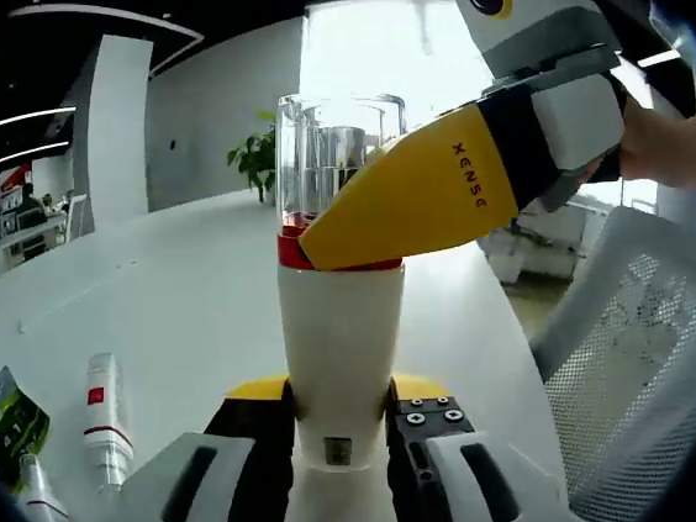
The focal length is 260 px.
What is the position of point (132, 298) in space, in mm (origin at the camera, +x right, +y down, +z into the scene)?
(-284, 51, 256)

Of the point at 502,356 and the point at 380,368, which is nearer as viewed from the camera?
the point at 380,368

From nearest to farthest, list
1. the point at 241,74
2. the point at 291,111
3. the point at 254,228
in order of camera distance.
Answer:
the point at 291,111 → the point at 254,228 → the point at 241,74

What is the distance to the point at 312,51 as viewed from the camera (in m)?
1.95

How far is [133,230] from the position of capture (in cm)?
59.7

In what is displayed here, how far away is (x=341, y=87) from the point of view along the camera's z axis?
204.6cm

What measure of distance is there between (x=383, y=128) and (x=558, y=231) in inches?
97.72

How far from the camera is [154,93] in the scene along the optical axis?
2.34 meters

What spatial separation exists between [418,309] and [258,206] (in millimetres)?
755

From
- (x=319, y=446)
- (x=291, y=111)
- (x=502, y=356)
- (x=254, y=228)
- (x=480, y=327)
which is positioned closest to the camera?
(x=291, y=111)

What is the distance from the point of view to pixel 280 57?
200.1cm

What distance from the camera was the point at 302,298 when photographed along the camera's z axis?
0.230 feet

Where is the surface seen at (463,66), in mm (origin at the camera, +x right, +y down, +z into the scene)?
(1073, -1748, 1699)

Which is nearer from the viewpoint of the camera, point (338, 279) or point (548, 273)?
point (338, 279)

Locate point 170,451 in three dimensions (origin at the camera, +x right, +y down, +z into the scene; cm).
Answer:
(-4.9, 5.5, 4.6)

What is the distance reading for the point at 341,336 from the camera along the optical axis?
0.07 meters

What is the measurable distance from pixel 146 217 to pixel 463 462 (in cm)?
109.9

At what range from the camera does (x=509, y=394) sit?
0.15 metres

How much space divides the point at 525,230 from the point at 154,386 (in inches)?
93.04

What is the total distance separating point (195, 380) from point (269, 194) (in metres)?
0.78

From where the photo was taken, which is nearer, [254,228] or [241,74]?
[254,228]

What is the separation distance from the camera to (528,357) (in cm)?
18.5

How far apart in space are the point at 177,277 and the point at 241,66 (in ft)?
9.59
